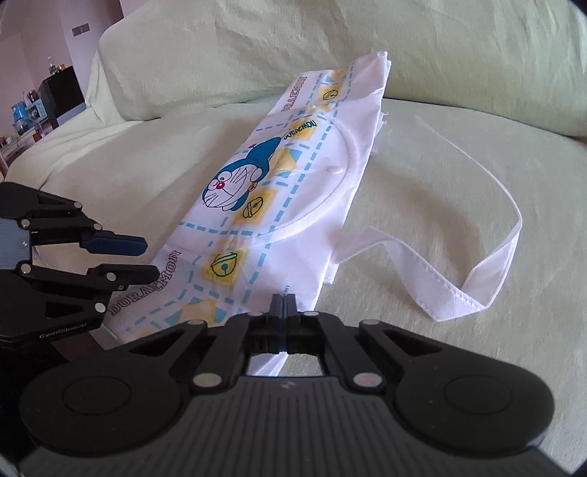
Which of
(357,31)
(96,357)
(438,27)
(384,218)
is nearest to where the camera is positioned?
(96,357)

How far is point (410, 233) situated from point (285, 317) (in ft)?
0.52

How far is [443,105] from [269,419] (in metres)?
0.54

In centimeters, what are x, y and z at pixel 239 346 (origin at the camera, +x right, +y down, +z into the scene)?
(-1.4, 3.1, 7.1)

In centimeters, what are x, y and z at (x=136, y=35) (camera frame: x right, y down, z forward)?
(-46.2, -60.6, 55.7)

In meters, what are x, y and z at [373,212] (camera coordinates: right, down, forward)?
(0.075, -0.021, 0.238)

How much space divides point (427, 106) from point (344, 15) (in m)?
0.23

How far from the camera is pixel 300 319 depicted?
0.10m

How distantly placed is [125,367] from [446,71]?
21.08 inches

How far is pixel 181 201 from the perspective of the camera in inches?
12.29

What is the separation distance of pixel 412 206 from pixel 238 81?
0.53 metres

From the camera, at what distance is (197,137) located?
0.46 metres

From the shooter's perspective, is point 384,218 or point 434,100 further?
point 434,100

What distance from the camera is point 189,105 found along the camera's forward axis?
0.65 m

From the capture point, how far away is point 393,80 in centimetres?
41.9

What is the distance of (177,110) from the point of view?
0.67 m

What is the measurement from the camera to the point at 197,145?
0.43m

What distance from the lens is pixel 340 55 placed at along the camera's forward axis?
17.11 inches

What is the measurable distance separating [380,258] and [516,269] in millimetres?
114

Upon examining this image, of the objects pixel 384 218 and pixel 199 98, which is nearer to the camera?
pixel 384 218

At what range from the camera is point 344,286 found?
0.570 ft

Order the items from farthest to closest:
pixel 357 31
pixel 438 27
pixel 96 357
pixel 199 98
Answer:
pixel 199 98 > pixel 357 31 > pixel 438 27 > pixel 96 357

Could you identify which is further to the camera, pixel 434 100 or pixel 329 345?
pixel 434 100
